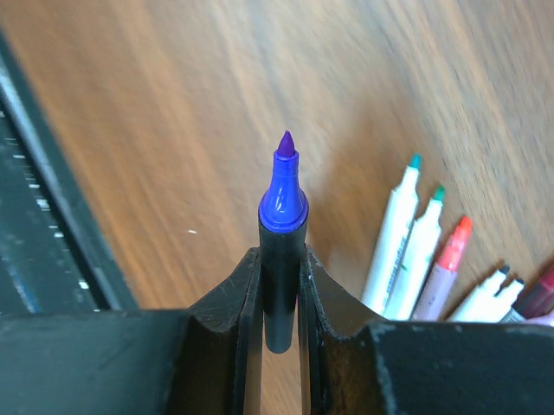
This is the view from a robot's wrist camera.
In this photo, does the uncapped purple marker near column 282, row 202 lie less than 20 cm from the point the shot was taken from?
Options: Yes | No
Yes
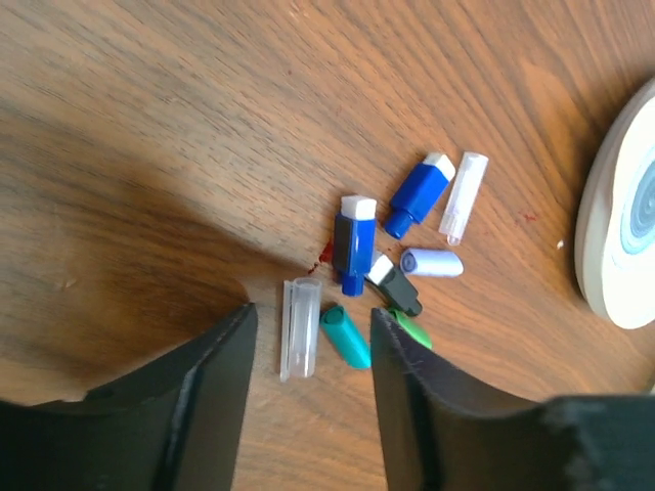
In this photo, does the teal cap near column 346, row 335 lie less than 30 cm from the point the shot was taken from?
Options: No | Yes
Yes
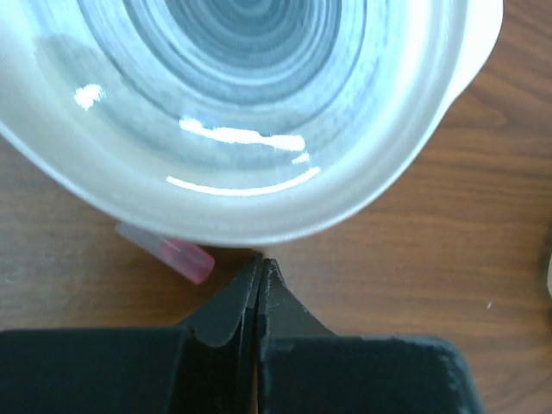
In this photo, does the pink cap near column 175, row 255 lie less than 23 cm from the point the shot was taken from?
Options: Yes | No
Yes
